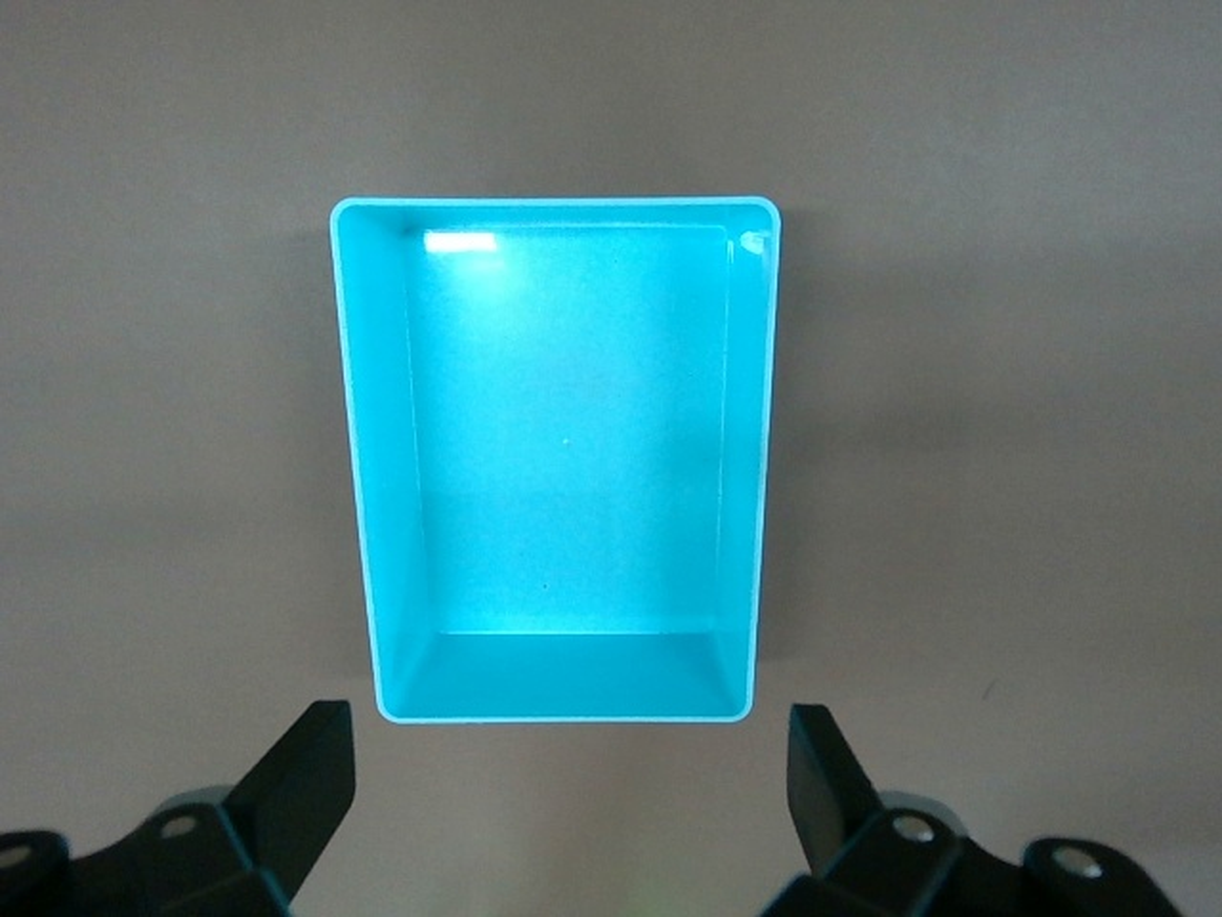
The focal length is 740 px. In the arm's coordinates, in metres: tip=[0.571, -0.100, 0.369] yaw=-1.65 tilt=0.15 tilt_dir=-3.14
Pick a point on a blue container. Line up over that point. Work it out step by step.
Blue container: at (558, 362)
Where the gripper would land: (595, 430)
Offset right in the picture ~ -0.024 m
Offset up in the picture ~ 0.049 m
Picture right, in the arm's axes = (cos(yaw), sin(yaw)) = (cos(-1.65), sin(-1.65)) = (-0.079, -0.997)
Picture up, in the arm's axes = (-sin(yaw), cos(yaw)) = (0.997, -0.079)
Move = offset right * picture right + offset up * picture up = -0.024 * (-0.079, -0.997) + 0.049 * (0.997, -0.079) = (0.051, 0.020) m
New position = tip + move = (0.571, -0.100) + (0.051, 0.020) = (0.622, -0.080) m
Distance to move = sqrt(0.051**2 + 0.020**2) = 0.055 m
Already lined up (within 0.02 m)? 0.055 >= 0.02, so no
